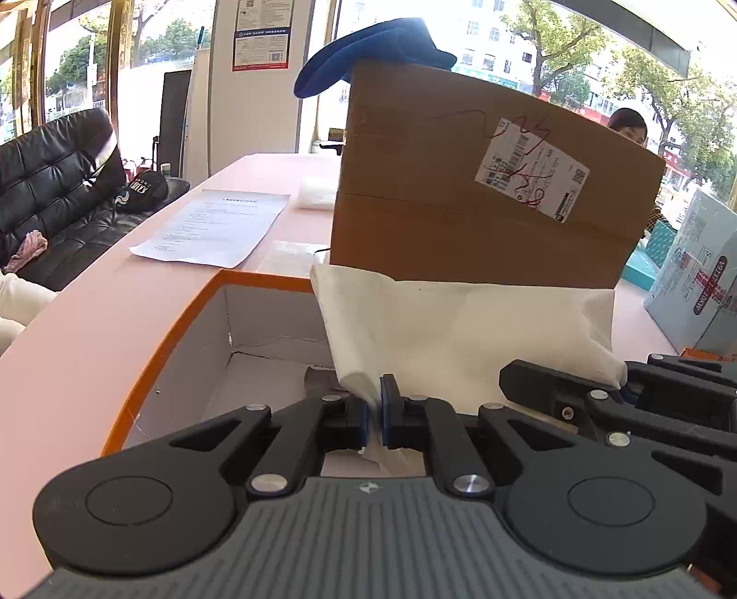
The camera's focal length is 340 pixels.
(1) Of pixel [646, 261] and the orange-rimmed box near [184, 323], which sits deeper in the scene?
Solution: Pixel [646, 261].
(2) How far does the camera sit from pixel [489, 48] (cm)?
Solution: 277.1 cm.
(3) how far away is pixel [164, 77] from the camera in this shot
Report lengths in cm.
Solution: 163.2 cm.
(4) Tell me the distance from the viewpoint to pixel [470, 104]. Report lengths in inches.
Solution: 11.6 in.
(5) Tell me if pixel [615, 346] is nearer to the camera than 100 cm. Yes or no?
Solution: Yes.
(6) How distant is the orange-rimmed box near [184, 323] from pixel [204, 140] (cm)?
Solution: 184.5 cm.
